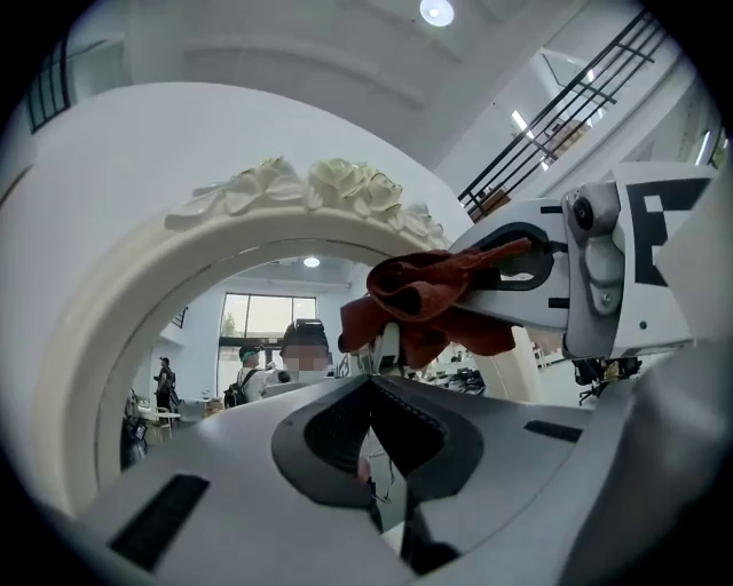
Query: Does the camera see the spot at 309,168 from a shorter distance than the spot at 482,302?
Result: no
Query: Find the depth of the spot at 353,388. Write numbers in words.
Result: nine centimetres
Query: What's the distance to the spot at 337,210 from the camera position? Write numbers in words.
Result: fifteen centimetres
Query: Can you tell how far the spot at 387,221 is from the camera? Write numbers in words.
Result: seventeen centimetres
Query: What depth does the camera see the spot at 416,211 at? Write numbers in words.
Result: eighteen centimetres
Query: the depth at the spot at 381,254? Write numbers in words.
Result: nineteen centimetres
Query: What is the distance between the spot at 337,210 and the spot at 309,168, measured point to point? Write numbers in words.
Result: five centimetres
